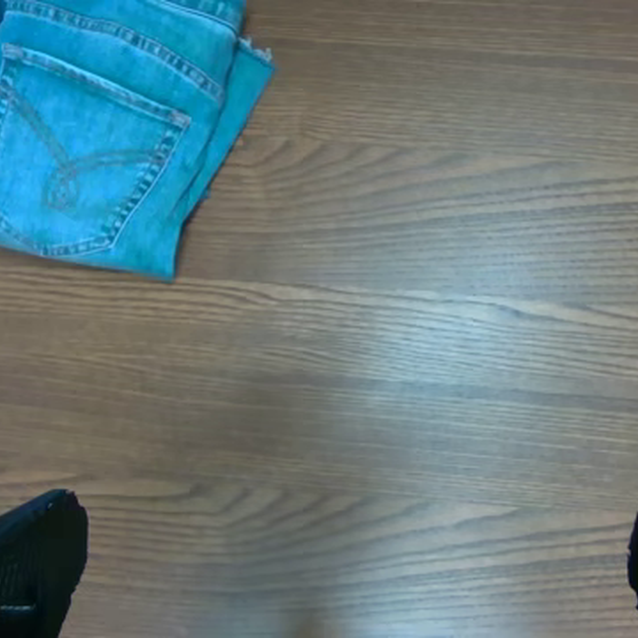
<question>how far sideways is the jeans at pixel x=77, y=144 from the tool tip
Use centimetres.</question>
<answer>20.9 to the left</answer>
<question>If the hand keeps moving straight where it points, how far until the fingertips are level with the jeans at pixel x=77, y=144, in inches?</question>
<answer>14.3</answer>
